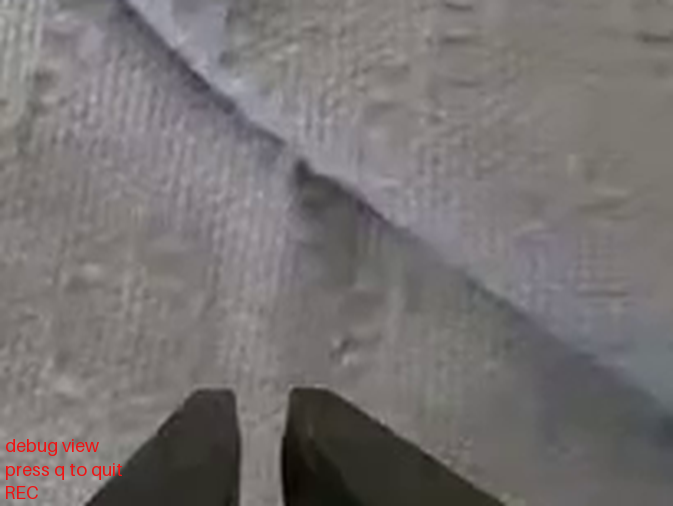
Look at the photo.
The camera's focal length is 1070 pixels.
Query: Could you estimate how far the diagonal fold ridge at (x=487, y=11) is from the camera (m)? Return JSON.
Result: {"result_m": 0.164}
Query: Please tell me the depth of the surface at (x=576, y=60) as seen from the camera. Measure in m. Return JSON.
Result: {"result_m": 0.166}
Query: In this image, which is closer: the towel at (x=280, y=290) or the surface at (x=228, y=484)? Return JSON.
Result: {"result": "surface at (x=228, y=484)"}
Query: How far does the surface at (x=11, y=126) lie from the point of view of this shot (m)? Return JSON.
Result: {"result_m": 0.153}
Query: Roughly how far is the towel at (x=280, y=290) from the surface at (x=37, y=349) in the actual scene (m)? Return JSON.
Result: {"result_m": 0.037}
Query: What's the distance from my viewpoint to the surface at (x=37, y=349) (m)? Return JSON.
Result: {"result_m": 0.149}
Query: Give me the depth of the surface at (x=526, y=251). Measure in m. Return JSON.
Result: {"result_m": 0.160}
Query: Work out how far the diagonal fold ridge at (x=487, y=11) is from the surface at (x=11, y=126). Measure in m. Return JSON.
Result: {"result_m": 0.073}
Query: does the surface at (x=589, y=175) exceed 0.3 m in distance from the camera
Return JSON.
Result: {"result": false}
